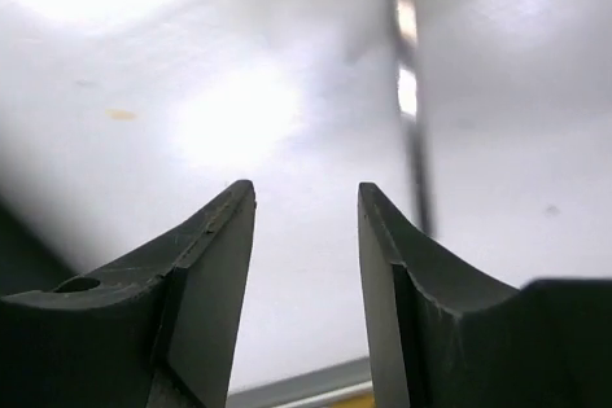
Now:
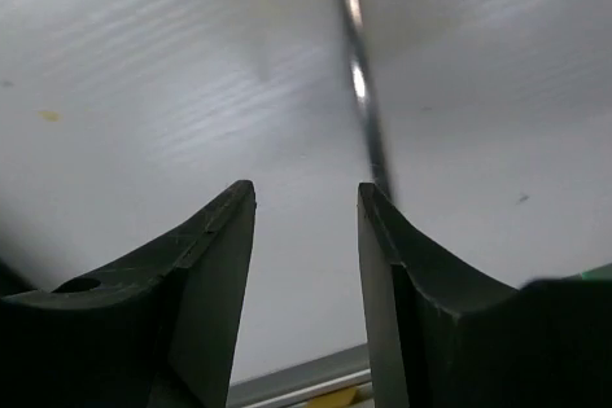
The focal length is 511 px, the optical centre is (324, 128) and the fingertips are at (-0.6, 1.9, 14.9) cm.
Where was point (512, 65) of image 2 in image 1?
[550, 72]
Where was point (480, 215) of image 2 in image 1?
[513, 224]
